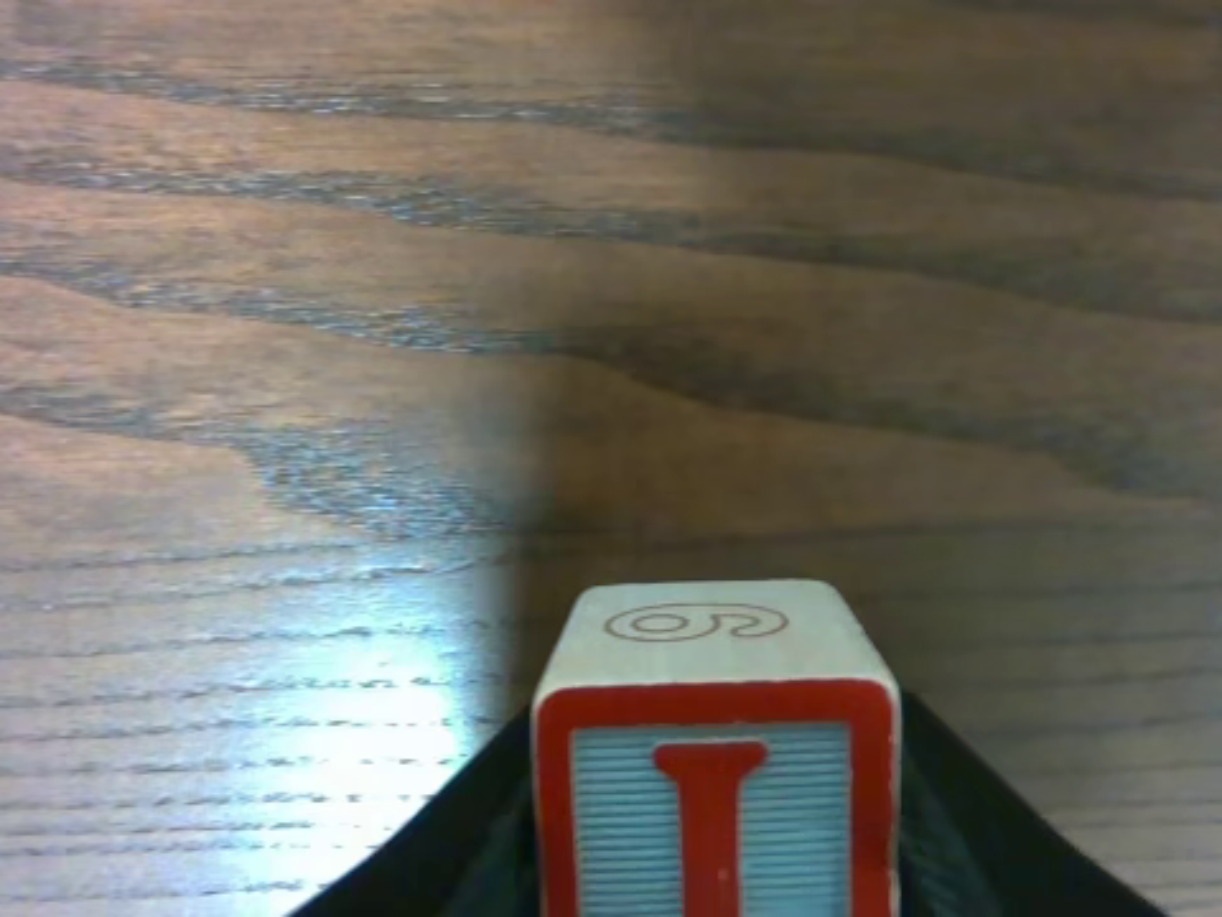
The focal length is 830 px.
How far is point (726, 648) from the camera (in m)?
0.074
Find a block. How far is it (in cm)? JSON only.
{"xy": [714, 709], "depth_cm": 6.6}
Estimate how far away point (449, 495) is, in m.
0.094
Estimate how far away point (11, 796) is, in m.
0.097
